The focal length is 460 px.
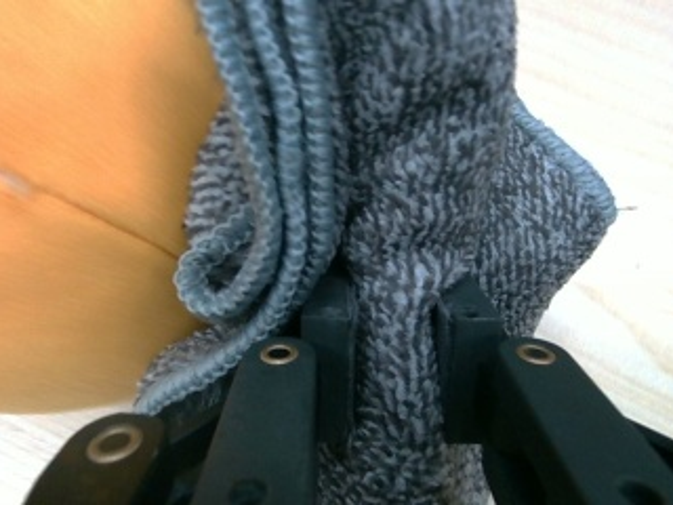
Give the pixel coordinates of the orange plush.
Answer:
(32, 211)

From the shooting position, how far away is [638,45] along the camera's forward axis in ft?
0.683

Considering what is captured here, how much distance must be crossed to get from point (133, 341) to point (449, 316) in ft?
0.196

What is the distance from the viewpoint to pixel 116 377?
0.092 meters

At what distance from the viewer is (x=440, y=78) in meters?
0.072

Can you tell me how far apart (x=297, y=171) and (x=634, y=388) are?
0.140 metres

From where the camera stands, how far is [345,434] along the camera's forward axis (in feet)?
0.251

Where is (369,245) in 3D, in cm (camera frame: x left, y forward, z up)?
(-0.6, 8.2, 0.1)

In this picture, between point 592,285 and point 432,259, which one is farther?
point 592,285

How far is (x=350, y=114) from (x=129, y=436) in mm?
57

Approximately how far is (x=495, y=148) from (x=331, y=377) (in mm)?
49

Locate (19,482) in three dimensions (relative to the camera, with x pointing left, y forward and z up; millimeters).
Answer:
(85, 123, -62)

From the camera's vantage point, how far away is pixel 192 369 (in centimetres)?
8.6

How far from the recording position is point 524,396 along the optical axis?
6.0 cm

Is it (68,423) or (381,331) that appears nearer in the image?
(381,331)

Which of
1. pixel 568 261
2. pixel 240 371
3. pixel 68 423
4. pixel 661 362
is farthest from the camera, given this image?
pixel 661 362

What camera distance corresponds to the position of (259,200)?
76 mm

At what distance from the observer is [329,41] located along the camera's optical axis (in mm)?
72
